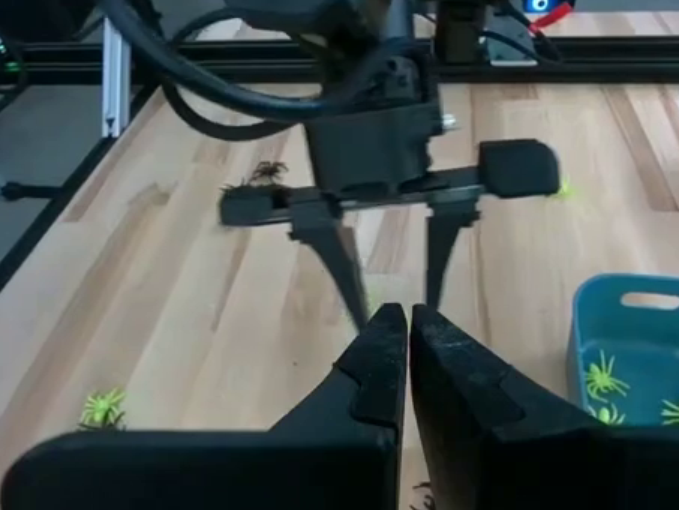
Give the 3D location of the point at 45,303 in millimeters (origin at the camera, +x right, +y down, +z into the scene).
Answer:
(-223, 37, 385)

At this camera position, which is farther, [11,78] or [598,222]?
[11,78]

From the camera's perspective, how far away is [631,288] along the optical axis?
27.4 cm

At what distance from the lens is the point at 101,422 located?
1.022 ft

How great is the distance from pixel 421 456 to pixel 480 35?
44.2 centimetres

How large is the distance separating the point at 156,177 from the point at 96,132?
0.398ft

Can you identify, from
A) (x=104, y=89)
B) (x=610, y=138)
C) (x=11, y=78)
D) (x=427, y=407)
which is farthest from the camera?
(x=11, y=78)

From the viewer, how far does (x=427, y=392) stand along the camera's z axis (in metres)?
0.086

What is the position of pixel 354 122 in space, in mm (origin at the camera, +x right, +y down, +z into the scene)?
(7, -60, 219)

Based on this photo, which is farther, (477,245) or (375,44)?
(477,245)

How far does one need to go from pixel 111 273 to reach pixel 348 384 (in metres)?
0.377

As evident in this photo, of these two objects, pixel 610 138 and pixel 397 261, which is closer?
pixel 397 261

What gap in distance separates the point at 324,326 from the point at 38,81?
22.17 inches

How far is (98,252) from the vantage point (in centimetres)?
41.7

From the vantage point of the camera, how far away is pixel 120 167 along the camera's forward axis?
0.496m

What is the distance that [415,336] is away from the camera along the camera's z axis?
92 mm

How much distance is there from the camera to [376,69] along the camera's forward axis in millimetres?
229

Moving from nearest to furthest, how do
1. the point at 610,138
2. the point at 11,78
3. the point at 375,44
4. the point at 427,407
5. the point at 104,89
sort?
1. the point at 427,407
2. the point at 375,44
3. the point at 610,138
4. the point at 104,89
5. the point at 11,78

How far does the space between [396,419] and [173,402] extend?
288 millimetres

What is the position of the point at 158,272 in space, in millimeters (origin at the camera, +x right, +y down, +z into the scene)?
(-143, 13, 395)

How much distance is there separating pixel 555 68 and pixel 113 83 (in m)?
0.478

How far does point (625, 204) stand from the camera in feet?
1.274

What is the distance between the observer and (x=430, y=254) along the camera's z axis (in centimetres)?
26.5
